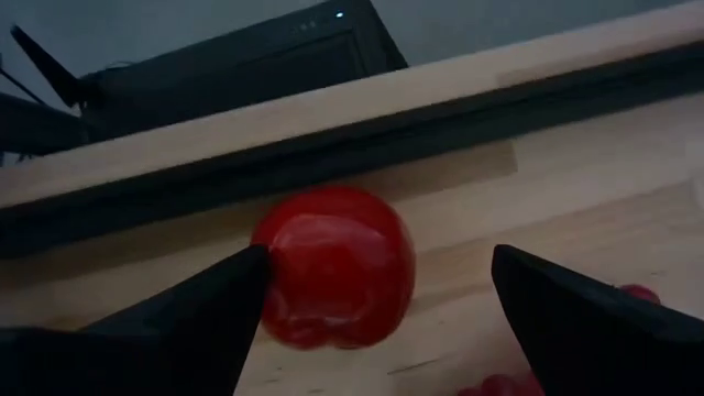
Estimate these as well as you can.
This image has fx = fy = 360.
(1) How wide does the hand have to open to take the apple located at (334, 264) (inches)? Leave out the unit.
Solution: 1.8
(2) Camera-wise, the dark rail located at (329, 143) or the apple located at (334, 264), which is closer?
Solution: apple
(3) I want to know how far the dark rail located at (329, 143) is from the apple located at (334, 264). Give it in inches. Leave out the unit.
Solution: 2.4
